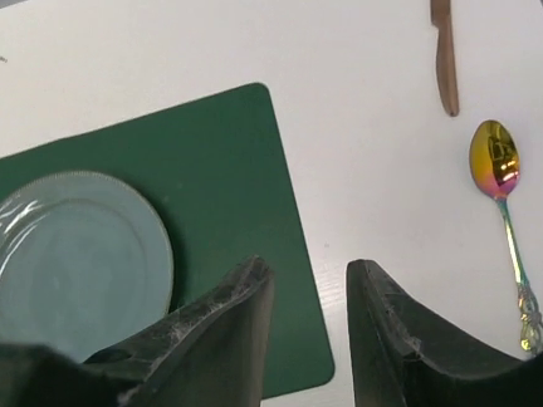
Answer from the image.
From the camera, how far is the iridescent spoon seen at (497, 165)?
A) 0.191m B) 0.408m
B
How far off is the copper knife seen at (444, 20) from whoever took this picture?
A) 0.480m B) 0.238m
A
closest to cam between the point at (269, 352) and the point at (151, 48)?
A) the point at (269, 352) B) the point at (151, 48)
A
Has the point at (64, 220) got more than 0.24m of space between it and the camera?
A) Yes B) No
A
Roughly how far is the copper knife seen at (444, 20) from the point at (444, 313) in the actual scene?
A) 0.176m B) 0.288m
B
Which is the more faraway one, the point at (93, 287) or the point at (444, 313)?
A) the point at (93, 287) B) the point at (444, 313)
A
